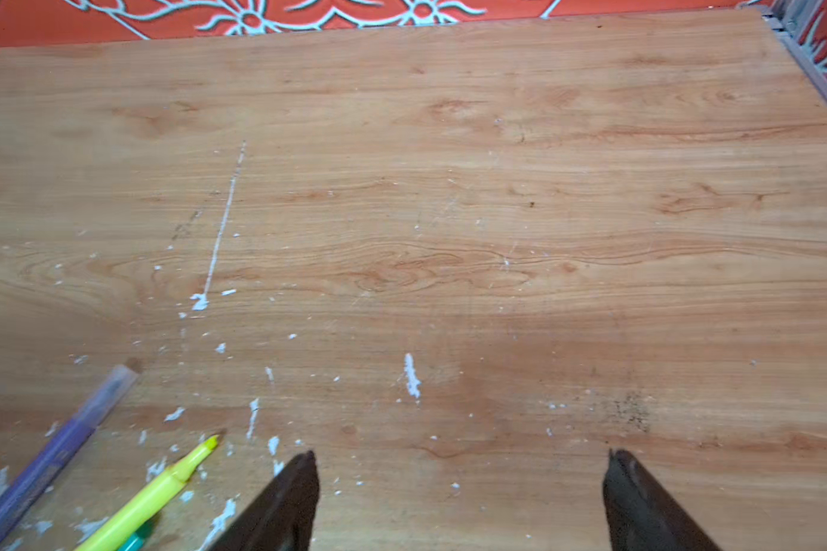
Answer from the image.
Input: Which way should the end effector shift to line up with the yellow pen @ (131, 523), left or right?
Output: left
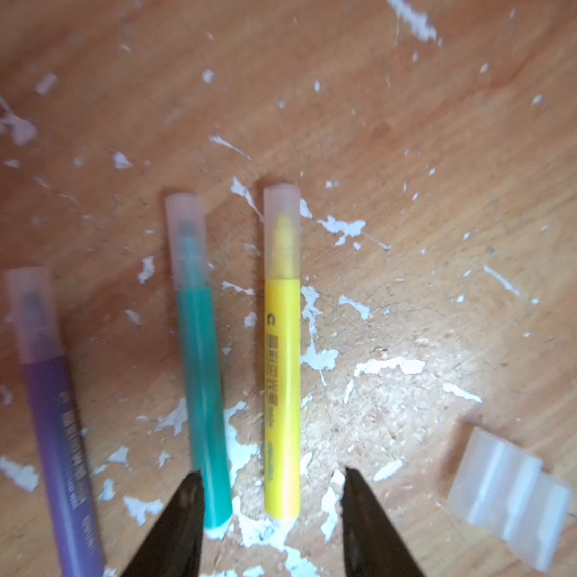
Input: Which way should the end effector shift to line up with the green pen @ (203, 371), left or right?
Output: left
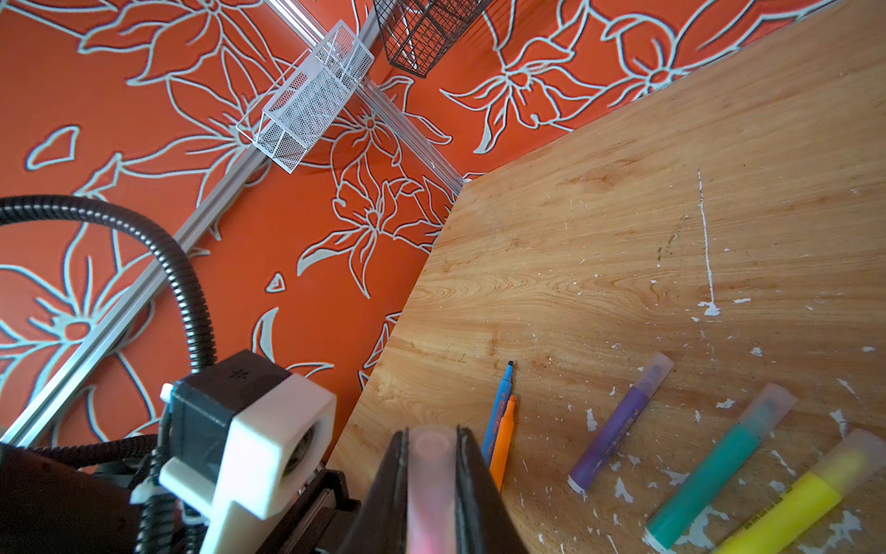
Input: Which way should the end effector shift to line up with the blue pen @ (499, 412), left or right?
Output: right
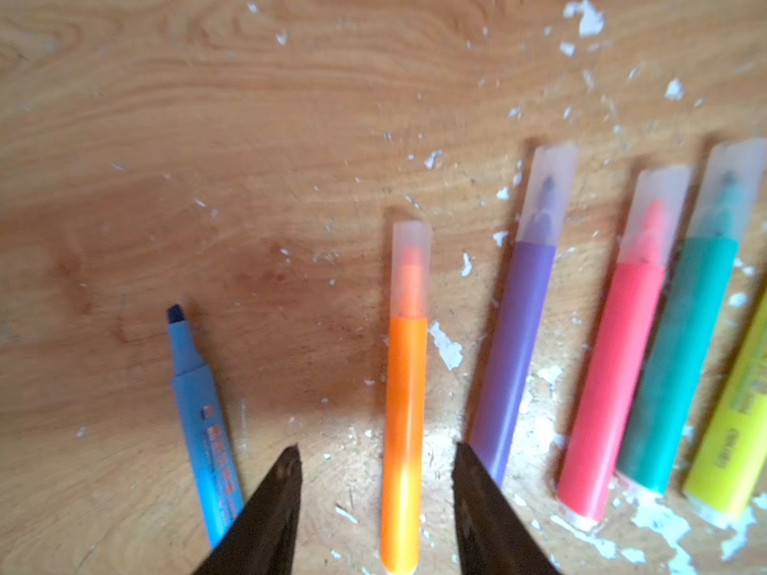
Input: Which way should the end effector shift to line up with the blue pen @ (200, 425), left or right?
Output: left
